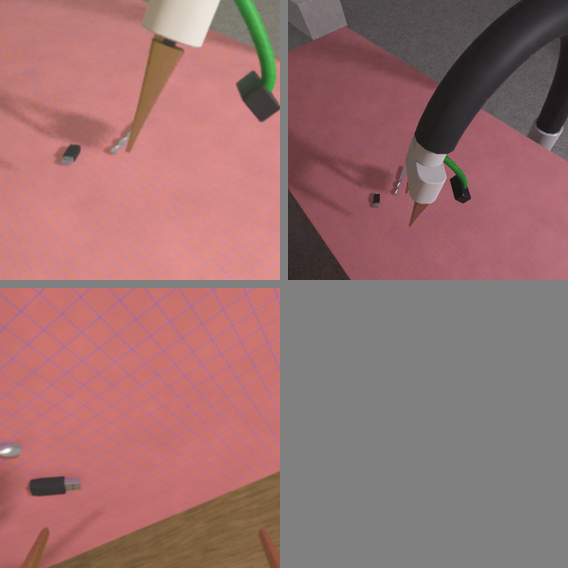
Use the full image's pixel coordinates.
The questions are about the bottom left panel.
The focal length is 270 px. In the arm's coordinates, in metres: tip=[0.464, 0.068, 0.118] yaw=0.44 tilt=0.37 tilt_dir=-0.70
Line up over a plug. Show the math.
Plug: pixel (53, 486)
Where the gripper would land: (132, 396)
Offset right in the image ≈ -0.065 m
Offset up in the image ≈ -0.078 m
Image right, in the arm's axes = (cos(yaw), sin(yaw)) = (cos(0.44), sin(0.44)) = (0.905, 0.426)
Image up, in the arm's axes = (-sin(yaw), cos(yaw)) = (-0.426, 0.905)
Move = offset right × image right + offset up × image up = -0.065 × (0.905, 0.426) + (-0.078) × (-0.426, 0.905) = (-0.026, -0.098) m
Target = tip + move = (0.464, 0.068) + (-0.026, -0.098) = (0.438, -0.030) m
Length of the move = √((-0.026)² + (-0.098)²) = 0.101 m
Lined up to begin with (within 0.02 m)? 0.101 ≥ 0.02, so no
